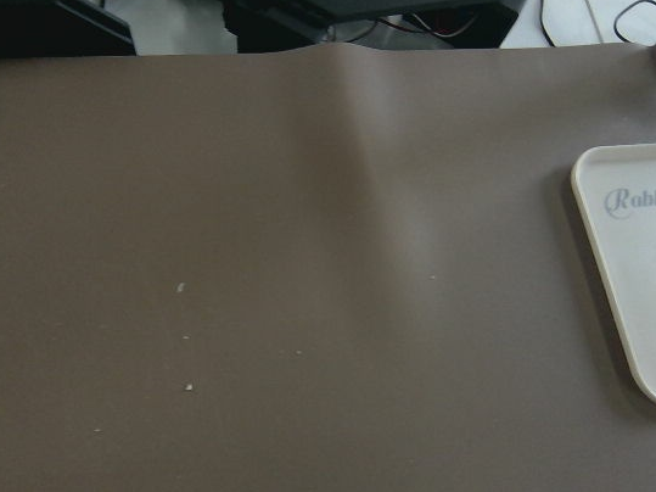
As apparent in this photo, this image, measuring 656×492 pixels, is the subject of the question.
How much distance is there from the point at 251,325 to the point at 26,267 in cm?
15.9

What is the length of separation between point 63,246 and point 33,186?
5.3cm

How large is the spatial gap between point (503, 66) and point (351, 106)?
149 mm

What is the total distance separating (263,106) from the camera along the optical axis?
46.0 cm

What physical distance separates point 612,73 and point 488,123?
0.14 m

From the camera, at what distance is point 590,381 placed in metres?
0.41

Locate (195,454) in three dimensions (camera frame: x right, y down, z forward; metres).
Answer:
(-0.084, 0.132, 0.353)

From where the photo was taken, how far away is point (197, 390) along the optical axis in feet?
1.21

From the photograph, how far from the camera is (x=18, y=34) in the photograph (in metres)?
0.44

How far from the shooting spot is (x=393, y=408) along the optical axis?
15.05 inches

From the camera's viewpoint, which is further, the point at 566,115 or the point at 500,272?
the point at 566,115

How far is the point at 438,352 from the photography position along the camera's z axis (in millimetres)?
402

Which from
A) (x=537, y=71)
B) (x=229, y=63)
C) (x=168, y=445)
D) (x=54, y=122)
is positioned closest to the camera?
(x=168, y=445)

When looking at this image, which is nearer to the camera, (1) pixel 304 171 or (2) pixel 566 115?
(1) pixel 304 171

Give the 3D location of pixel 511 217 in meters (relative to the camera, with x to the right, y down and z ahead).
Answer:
(0.146, -0.023, 0.453)

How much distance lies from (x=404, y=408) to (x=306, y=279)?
0.11 m

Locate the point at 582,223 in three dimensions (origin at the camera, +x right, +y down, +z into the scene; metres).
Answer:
(0.205, -0.018, 0.460)

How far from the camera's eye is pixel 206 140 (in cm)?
44.1

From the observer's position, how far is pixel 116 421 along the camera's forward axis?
353 millimetres

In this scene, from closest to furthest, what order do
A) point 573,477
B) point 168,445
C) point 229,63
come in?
point 168,445, point 573,477, point 229,63

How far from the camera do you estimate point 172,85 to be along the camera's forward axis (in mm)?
456

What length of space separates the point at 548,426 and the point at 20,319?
36.6cm

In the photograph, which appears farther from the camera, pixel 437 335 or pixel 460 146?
pixel 460 146
